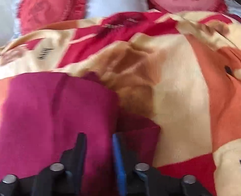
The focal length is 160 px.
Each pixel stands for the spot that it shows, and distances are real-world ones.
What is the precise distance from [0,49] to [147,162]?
0.64 meters

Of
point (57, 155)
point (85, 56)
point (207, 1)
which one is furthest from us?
point (207, 1)

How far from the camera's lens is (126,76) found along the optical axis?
223mm

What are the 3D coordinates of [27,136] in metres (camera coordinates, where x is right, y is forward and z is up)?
(-0.113, 0.163, -0.048)

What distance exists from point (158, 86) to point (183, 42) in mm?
116

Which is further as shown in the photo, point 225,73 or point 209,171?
point 225,73

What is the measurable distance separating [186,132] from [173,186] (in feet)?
0.43

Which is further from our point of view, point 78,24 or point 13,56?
point 78,24

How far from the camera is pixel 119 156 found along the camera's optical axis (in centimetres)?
8.9

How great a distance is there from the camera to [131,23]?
35.7cm

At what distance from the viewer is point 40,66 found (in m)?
0.31

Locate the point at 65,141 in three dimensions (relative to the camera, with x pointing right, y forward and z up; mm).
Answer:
(-57, 153, -46)

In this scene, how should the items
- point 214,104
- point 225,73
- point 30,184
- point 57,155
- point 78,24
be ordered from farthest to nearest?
point 78,24
point 225,73
point 214,104
point 57,155
point 30,184

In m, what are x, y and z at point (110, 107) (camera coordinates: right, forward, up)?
(-0.011, 0.172, -0.010)

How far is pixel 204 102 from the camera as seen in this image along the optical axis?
0.21 m

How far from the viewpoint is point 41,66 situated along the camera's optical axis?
1.026 ft

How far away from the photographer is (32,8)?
2.005 feet

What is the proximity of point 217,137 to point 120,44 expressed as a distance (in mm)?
225

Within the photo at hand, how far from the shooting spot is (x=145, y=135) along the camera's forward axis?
0.17 m

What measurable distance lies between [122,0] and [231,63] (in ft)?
1.67

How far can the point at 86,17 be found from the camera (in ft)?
1.95

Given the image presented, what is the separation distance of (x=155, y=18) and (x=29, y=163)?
0.42 metres

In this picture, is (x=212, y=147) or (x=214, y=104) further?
(x=214, y=104)
